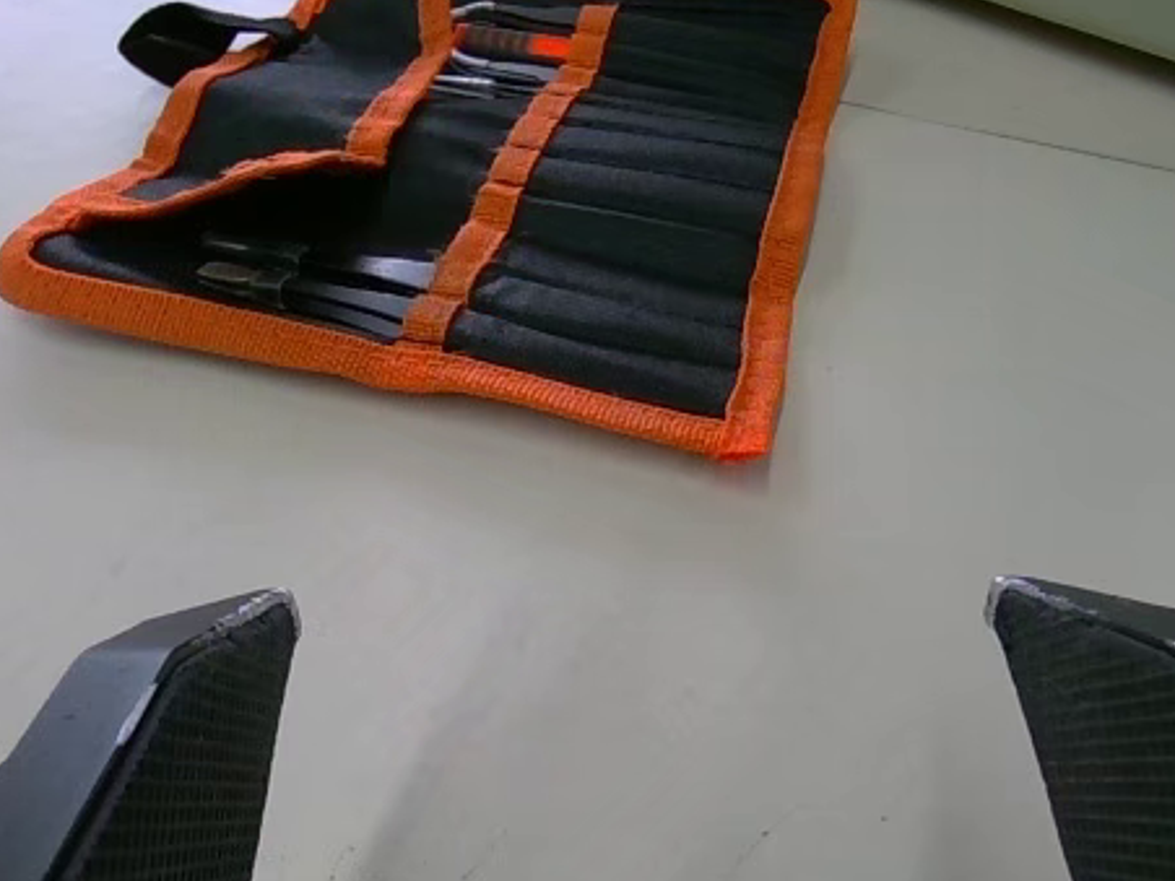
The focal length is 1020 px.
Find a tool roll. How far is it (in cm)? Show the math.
Pixel: (458, 178)
Edges: (172, 91), (811, 223)
Apparent size = sqrt((811 - 172)**2 + (223 - 91)**2) = 652 px
True size ~ 14.9 cm
Depth = focal length * true size / apparent size = 1020 * 14.9 / 652 = 23.3 cm
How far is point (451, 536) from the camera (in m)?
0.163
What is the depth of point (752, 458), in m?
0.170
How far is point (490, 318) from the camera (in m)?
0.188
